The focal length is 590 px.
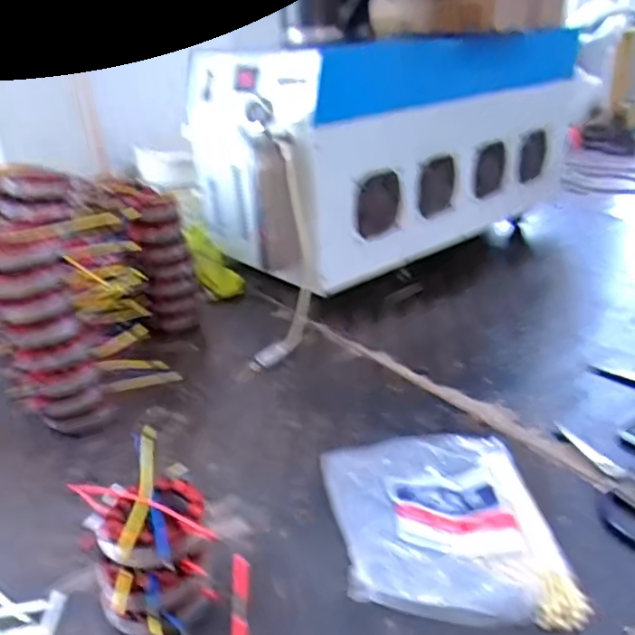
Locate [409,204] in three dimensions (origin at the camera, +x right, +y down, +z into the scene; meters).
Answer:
(0.166, -0.203, 1.068)

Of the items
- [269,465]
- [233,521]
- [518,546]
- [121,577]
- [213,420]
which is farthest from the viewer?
[213,420]

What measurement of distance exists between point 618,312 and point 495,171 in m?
0.374

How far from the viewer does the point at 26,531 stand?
0.610 meters

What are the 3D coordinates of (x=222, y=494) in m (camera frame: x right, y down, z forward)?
(-0.105, 0.194, 0.649)

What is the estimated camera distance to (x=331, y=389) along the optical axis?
818 millimetres

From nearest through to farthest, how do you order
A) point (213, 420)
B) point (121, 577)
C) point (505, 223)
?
point (121, 577) < point (213, 420) < point (505, 223)

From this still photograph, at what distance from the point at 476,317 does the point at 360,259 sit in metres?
0.220

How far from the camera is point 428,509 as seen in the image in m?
0.566

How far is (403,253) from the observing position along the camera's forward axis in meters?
1.096

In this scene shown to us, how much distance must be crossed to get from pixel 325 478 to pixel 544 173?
3.265ft

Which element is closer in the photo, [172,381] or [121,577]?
[121,577]

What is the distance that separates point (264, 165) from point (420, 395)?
0.418 metres

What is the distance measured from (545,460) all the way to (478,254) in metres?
0.727

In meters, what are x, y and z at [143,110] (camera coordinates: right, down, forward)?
(-0.424, -0.503, 1.443)

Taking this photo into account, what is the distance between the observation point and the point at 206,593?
50.1 centimetres

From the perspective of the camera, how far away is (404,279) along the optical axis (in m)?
1.148

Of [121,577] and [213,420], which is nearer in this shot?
[121,577]

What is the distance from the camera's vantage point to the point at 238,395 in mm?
811

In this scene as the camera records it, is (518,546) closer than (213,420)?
Yes

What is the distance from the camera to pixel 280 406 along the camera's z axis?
2.588 ft

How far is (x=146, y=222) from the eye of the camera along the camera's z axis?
0.904m

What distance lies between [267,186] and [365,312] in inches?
10.96
